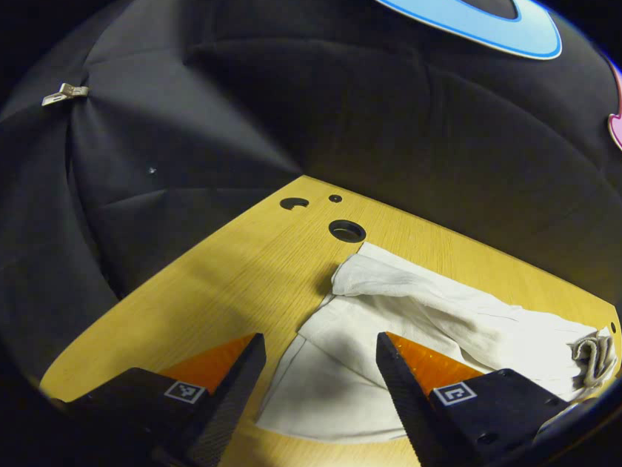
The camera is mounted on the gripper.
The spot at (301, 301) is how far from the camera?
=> 8.6 in
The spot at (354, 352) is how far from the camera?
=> 6.9 in
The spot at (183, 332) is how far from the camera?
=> 6.4 in
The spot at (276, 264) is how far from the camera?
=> 10.0 in
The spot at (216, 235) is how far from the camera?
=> 10.8 in
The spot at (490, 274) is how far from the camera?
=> 11.7 in
